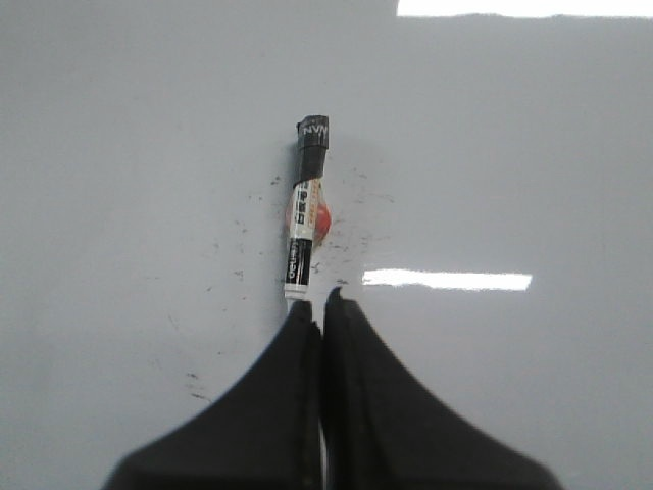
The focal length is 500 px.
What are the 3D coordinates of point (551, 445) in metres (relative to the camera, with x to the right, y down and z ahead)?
(0.139, 0.138, 0.313)

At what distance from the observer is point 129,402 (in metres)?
0.318

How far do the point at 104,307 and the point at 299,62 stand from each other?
21.1 cm

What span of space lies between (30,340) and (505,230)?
1.047 feet

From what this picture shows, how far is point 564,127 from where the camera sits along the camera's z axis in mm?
349

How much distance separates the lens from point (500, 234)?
0.337 metres

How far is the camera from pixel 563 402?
0.318m

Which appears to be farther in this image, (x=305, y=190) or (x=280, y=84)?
(x=280, y=84)

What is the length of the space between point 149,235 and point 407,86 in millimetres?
204

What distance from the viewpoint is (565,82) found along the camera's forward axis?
354 mm

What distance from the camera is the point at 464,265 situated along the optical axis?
0.333 metres

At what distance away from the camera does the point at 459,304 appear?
1.079ft

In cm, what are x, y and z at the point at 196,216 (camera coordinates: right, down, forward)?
(-8.8, -0.4, 33.7)

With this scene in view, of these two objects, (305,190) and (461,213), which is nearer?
(305,190)

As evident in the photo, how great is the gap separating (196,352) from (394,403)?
0.887 feet

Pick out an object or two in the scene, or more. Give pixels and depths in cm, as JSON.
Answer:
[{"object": "black-and-white marker", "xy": [305, 208], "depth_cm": 31.1}]

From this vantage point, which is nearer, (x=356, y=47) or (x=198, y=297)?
(x=198, y=297)

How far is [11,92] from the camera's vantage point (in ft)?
1.148
